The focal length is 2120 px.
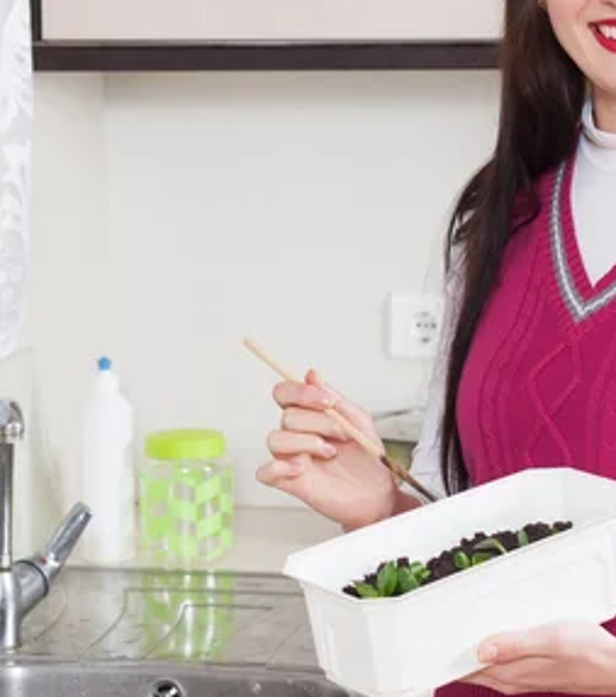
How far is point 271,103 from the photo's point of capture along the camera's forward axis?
9.34 ft

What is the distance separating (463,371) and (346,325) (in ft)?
3.69

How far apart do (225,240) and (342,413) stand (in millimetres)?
1155

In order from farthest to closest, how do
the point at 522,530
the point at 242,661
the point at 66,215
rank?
1. the point at 66,215
2. the point at 242,661
3. the point at 522,530

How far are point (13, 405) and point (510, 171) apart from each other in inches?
28.8

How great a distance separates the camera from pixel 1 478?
225 cm

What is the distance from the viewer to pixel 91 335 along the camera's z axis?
112 inches

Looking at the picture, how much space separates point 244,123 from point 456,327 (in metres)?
1.14

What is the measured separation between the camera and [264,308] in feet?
9.46

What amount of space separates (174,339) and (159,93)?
0.33 meters

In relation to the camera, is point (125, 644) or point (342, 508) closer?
point (342, 508)

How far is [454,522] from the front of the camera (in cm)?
163

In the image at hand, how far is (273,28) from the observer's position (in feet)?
8.05

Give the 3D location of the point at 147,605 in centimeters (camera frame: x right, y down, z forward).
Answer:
(-19, 30, 246)

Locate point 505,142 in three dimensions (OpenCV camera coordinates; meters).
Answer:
(0.16, -0.17, 1.77)

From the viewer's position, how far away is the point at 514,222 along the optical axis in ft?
5.75

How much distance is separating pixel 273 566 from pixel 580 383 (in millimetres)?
1036

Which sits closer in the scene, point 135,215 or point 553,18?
point 553,18

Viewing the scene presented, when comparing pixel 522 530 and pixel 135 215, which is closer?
pixel 522 530

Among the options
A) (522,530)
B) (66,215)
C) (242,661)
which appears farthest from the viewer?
(66,215)

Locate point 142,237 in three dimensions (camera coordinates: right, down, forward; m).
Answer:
(-0.23, -0.15, 2.90)

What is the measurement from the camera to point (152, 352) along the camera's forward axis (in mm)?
2922

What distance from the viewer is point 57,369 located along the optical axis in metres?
2.73
